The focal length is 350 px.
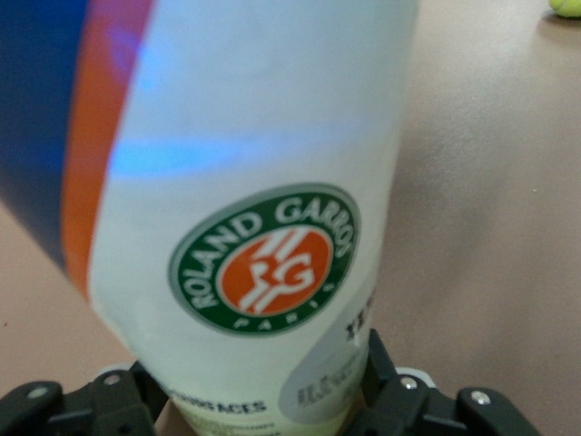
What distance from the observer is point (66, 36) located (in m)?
0.04

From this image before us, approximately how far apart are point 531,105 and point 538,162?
0.08 m

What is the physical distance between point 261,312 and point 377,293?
0.392 ft

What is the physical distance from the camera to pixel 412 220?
0.21 meters

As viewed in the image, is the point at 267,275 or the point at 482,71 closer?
the point at 267,275

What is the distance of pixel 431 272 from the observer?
0.19 meters

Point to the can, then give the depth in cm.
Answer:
[264, 182], 5.7 cm

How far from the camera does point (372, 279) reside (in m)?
0.10

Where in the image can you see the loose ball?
[565,6]

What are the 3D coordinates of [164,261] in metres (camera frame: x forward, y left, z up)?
(0.064, 0.023, -0.007)

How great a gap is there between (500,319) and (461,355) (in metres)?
0.03

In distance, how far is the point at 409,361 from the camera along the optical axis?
156mm

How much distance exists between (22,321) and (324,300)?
0.18 meters

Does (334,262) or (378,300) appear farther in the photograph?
(378,300)

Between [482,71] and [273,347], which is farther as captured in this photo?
[482,71]

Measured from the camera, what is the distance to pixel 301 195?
0.198 feet

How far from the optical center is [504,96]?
0.30 metres

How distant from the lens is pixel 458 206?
0.22 meters

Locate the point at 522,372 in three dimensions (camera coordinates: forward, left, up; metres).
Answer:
(0.150, -0.098, -0.065)
